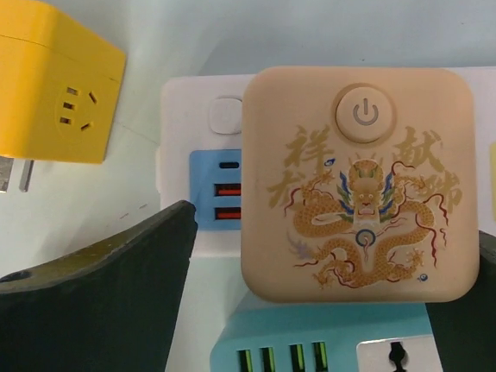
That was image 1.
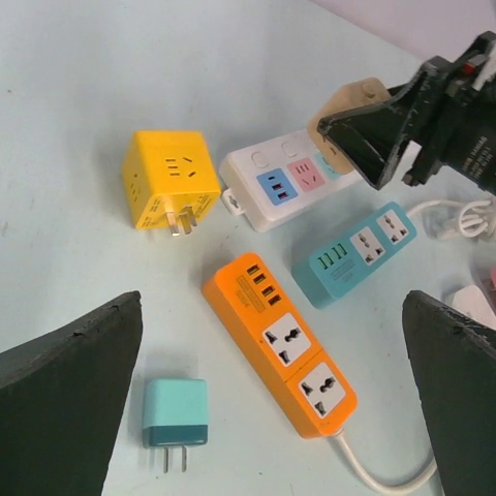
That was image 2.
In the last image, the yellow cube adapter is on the left.
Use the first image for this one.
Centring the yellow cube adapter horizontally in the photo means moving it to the right.
